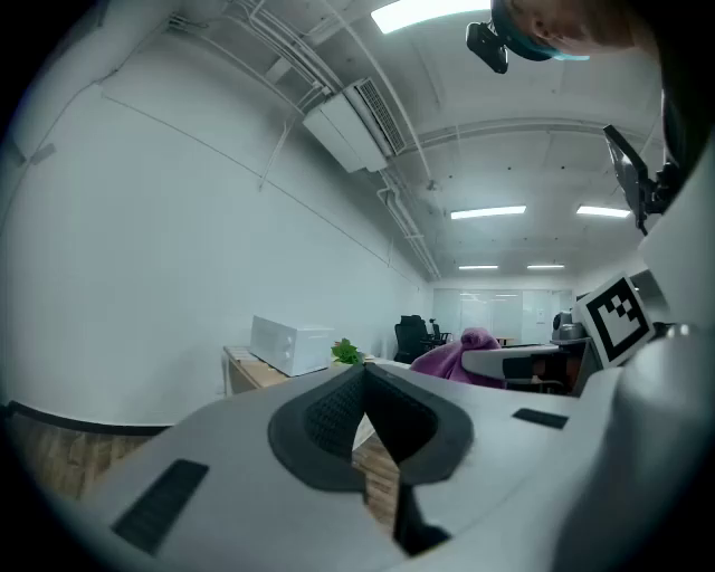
<question>Please compute the straight-line distance between pixel x=499, y=380 and pixel x=279, y=240. Give it in centimeters. Just the number.</question>
<answer>165.4</answer>
<question>how far is it the microwave at x=293, y=342 to the cloth at x=456, y=358
Give it in centimeters. Just the number.</question>
<answer>76.0</answer>
<question>Distance from pixel x=409, y=175 to pixel x=415, y=339? Give it in centimeters. Just the number.</question>
<answer>293.6</answer>
<question>Which lies at a shorter distance from the camera: the cloth at x=456, y=358 or the microwave at x=293, y=342?</question>
<answer>cloth</answer>
<question>Work out whether pixel x=408, y=330 or pixel x=499, y=380 is the more distant one.</question>
<answer>pixel x=408, y=330</answer>
<question>Tell me the distance from the viewpoint to pixel x=409, y=175. Give it in centimeters. Just the number.</question>
<answer>275.7</answer>
<question>How big is the depth gap between pixel x=247, y=198 and pixel x=342, y=385? Give it in centimeters. Just the number.</question>
<answer>107.7</answer>
<question>Is pixel x=415, y=339 nearer to the point the photo was taken from than pixel x=279, y=240?</question>
<answer>No.</answer>
